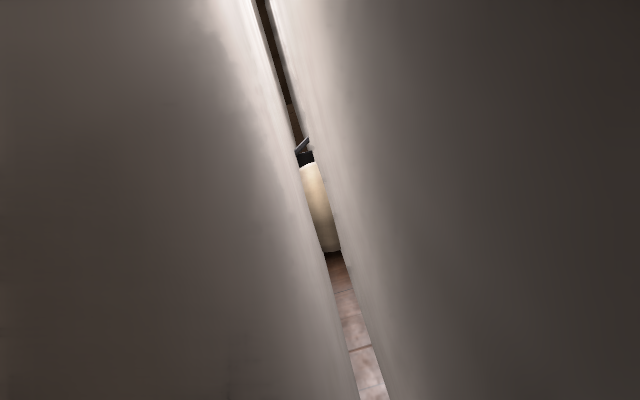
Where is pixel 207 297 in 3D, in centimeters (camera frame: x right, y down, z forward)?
(-3.9, 3.4, 9.4)

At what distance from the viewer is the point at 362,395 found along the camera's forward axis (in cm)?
97.5

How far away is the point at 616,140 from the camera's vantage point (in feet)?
0.157

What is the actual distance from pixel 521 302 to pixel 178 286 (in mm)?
107

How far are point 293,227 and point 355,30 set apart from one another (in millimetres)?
293

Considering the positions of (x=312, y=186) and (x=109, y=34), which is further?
(x=312, y=186)

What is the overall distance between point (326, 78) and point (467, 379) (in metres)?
0.324

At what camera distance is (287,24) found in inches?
27.99

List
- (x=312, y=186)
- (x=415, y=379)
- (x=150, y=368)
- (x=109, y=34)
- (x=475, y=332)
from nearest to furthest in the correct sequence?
(x=150, y=368) → (x=109, y=34) → (x=475, y=332) → (x=415, y=379) → (x=312, y=186)

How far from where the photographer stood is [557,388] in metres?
0.081

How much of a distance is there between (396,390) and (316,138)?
2.291 ft

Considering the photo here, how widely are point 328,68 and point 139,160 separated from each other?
0.896ft

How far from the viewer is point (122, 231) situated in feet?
0.208

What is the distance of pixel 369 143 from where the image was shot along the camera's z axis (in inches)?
8.65

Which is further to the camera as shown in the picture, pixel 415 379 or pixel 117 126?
pixel 415 379

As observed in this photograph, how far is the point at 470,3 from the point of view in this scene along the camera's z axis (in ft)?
0.237

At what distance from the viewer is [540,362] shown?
0.281ft

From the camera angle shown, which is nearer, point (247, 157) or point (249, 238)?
point (249, 238)

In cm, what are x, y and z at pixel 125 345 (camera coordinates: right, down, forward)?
(-4.0, 3.0, 5.5)

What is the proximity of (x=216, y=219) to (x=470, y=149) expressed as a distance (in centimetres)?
10.5

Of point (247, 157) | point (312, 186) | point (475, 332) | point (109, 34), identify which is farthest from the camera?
point (312, 186)

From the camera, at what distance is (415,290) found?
0.684 feet

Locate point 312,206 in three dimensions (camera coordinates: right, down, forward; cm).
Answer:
(-3.5, 3.1, 127.6)
